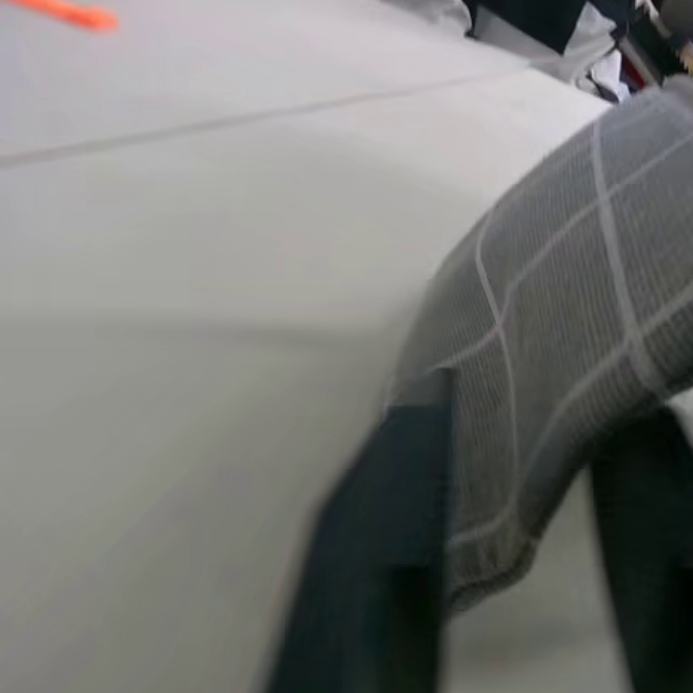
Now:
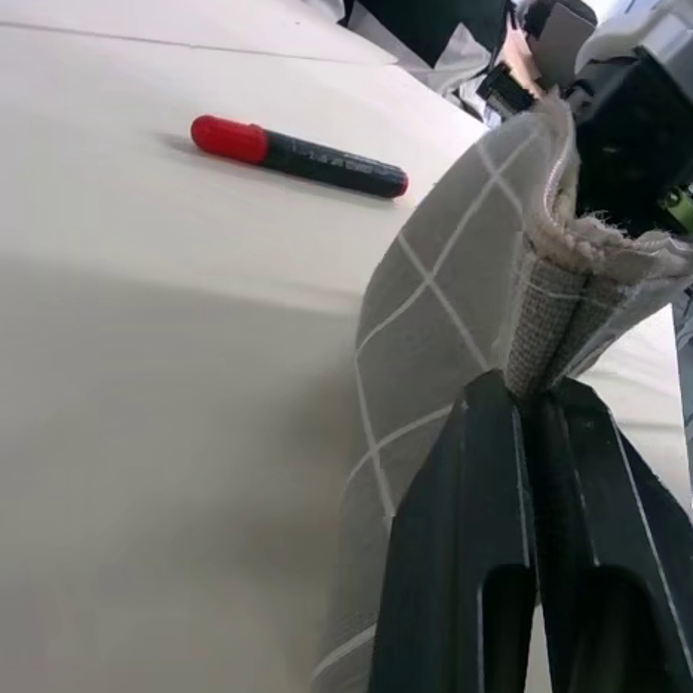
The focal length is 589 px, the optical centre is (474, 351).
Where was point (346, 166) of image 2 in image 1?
hidden
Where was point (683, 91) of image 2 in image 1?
moved
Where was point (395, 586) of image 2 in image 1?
on the gripper
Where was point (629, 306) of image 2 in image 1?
on the gripper
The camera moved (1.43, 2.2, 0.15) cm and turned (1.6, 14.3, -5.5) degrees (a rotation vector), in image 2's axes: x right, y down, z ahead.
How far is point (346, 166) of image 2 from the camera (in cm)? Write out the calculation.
Same point in image 1: hidden, so can't triangulate
Estimated depth ≈ 32.8 cm
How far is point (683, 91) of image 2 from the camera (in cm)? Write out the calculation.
Same point in image 1: it moved, so can't triangulate
Estimated depth ≈ 13.8 cm
